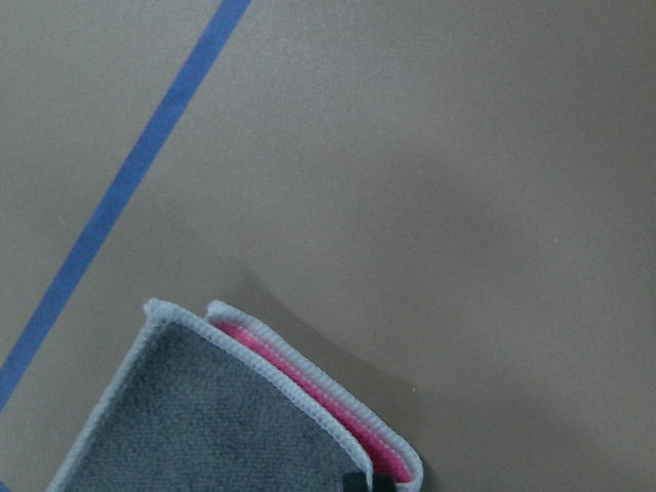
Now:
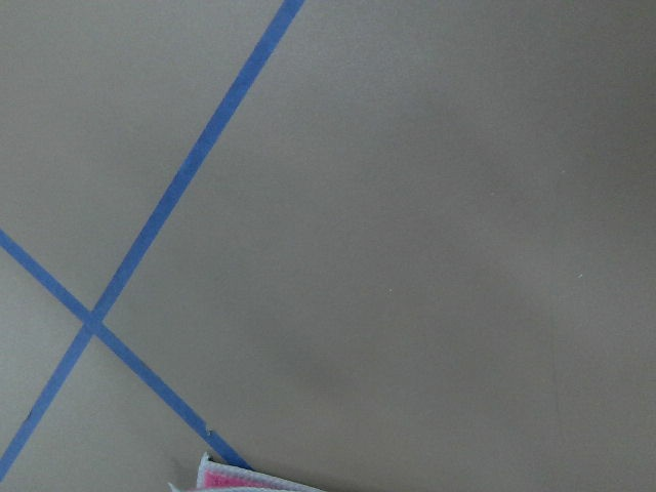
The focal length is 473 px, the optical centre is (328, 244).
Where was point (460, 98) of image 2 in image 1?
[504, 105]
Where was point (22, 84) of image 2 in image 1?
out of view
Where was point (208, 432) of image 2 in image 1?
out of view
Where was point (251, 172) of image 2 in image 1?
[197, 225]
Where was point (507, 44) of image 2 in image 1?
[567, 26]
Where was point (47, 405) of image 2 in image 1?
out of view
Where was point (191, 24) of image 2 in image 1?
[101, 16]
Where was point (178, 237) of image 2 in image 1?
[89, 326]
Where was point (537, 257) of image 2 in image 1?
[637, 332]
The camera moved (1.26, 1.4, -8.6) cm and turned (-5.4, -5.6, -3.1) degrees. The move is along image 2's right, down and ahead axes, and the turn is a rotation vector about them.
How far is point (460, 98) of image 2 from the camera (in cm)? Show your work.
Same point in image 1: (504, 105)
Lens distortion: small
Corrected for the turn = (504, 105) rotated by (5.4, 5.6, 3.1) degrees = (575, 60)
Parallax in x = 575 - 460 = 115 px
Pixels from centre = 575 - 328 = 247 px
Depth = (focal length * move right - pixels from centre * move ahead) / parallax = (473 * 1.26 - 247 * (-8.6)) / 115 = (595.98 - (-2124.2)) / 115 = 2720.18 / 115 = 23.7 cm
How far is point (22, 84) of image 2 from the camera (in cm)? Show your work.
Same point in image 1: out of view, so can't triangulate
Depth by eye ≈ 30.9 cm
